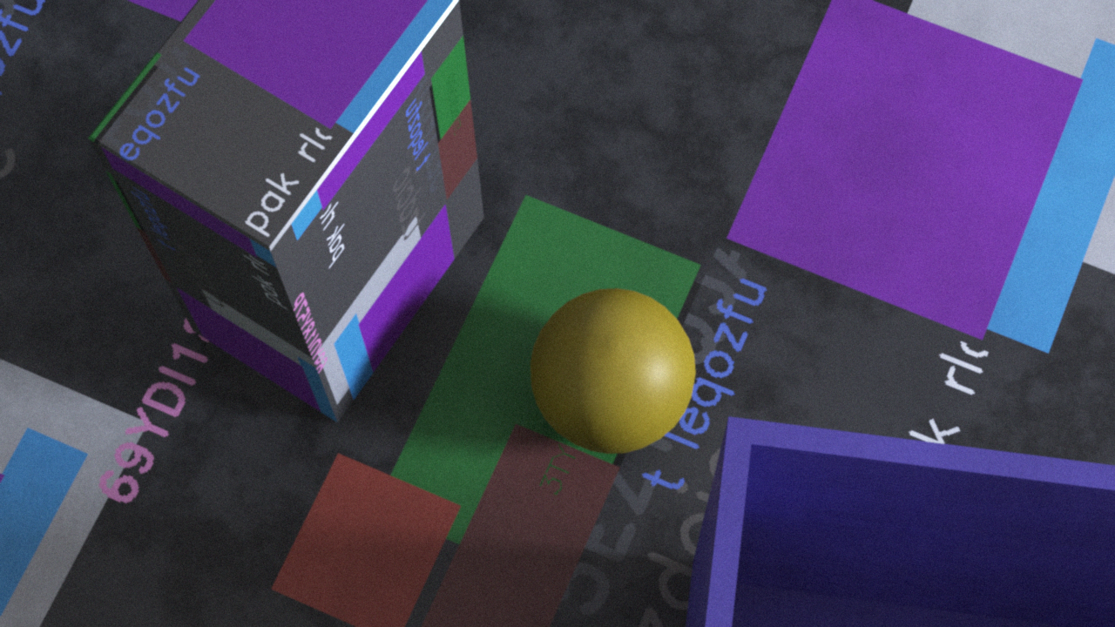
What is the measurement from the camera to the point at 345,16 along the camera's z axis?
57.2 cm

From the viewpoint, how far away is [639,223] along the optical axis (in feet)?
2.388

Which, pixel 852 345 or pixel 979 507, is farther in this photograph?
pixel 852 345

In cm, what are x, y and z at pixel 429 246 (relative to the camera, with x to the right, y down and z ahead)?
(-4.5, -2.3, 68.5)

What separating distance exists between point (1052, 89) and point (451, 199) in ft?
0.779

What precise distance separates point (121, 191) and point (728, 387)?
0.232 m

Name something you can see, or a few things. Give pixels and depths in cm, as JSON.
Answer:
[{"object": "box", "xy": [301, 178], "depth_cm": 55.5}]

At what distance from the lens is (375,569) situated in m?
0.684

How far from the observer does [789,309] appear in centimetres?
71.6

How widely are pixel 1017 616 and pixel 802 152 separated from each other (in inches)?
7.41

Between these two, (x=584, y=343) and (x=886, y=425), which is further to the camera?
(x=886, y=425)

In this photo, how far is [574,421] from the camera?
65.9 centimetres

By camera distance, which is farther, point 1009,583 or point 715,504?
point 1009,583

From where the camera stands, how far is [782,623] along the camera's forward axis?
673mm

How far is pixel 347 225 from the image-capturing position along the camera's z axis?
59.5 cm

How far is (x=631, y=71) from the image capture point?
2.458 ft

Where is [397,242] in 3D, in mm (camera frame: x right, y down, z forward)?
(-53, -23, 649)

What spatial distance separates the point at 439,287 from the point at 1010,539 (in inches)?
9.41
